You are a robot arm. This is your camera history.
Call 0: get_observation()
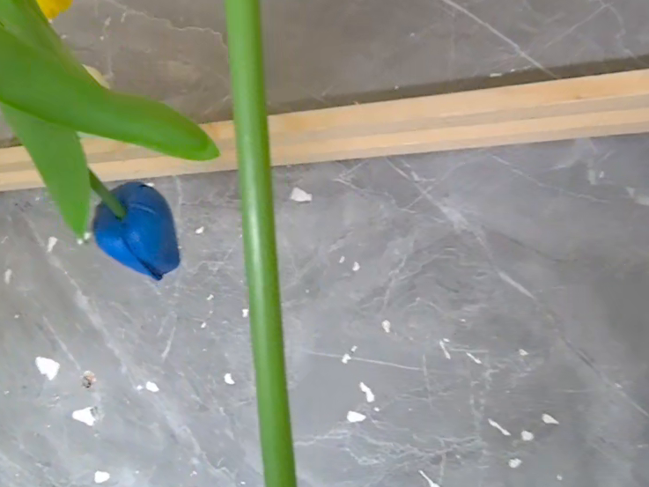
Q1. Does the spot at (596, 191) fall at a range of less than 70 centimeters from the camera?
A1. yes

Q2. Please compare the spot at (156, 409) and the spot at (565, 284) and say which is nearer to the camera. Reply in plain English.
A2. The spot at (565, 284) is the nearer one.

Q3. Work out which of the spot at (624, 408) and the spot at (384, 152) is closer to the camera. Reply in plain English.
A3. The spot at (624, 408) is the nearer one.

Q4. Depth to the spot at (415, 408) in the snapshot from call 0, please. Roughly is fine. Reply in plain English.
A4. The spot at (415, 408) in the snapshot from call 0 sits about 32 centimeters away.

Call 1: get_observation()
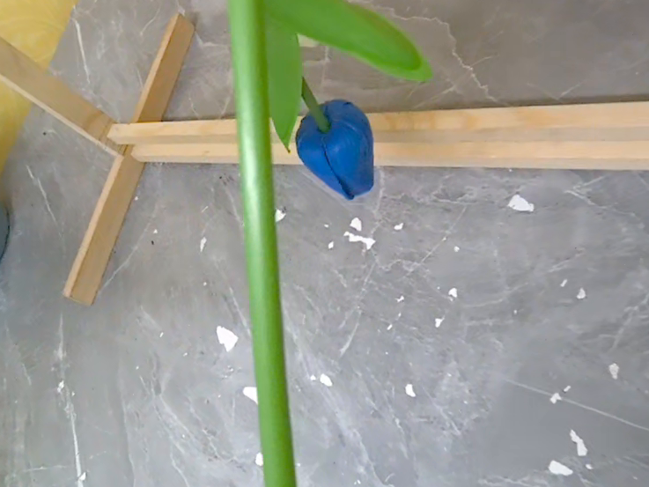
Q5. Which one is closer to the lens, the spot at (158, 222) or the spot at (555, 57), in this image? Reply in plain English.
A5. The closer one is the spot at (555, 57).

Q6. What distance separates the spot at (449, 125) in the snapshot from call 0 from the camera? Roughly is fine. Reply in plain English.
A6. 32 centimeters from the camera.

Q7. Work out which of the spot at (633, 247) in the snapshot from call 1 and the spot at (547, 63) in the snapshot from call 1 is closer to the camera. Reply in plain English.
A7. The spot at (633, 247) in the snapshot from call 1 sits closer.

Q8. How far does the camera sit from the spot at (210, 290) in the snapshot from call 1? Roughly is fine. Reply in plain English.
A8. Somewhere near 43 centimeters.

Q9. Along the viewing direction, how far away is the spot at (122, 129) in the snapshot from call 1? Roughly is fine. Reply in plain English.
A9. The depth is 49 centimeters.

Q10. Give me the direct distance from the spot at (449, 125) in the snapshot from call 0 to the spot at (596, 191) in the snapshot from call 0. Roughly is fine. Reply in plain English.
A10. Somewhere around 8 centimeters.

